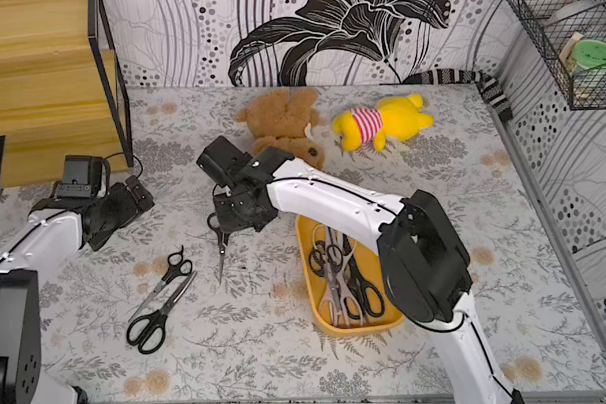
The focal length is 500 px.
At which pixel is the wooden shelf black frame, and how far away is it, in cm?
(46, 102), 103.1 cm
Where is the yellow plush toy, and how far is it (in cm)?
(376, 130), 108.4 cm
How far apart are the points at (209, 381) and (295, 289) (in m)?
0.215
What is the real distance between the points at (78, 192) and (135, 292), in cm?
27.1
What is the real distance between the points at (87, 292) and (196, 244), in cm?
21.7
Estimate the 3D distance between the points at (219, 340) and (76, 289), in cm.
28.0
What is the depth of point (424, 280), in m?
0.547
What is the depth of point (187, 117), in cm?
118.4
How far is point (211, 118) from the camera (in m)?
1.178
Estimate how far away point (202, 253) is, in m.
0.962
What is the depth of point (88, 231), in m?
0.694
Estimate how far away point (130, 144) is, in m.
1.118
